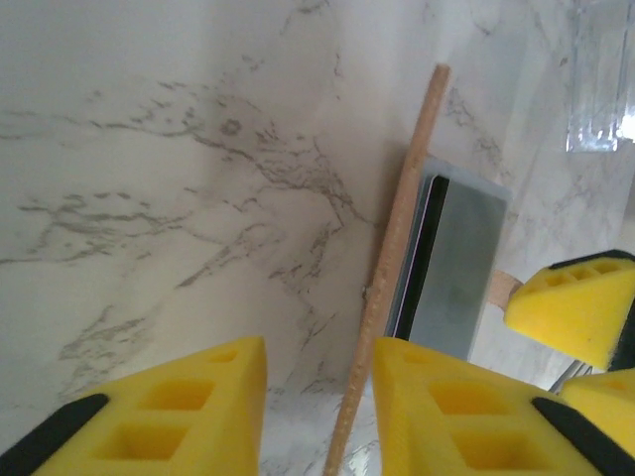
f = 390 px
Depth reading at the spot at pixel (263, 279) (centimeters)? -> 11.4 centimetres.
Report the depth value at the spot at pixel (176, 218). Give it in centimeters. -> 9.1 centimetres.
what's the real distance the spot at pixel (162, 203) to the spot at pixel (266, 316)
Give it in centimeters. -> 4.8 centimetres.
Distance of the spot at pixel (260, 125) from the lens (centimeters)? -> 10.2 centimetres.
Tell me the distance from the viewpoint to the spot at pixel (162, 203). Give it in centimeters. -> 8.8 centimetres.
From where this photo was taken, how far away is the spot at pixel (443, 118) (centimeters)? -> 16.4 centimetres.
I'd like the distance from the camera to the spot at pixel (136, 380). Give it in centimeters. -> 6.9 centimetres.
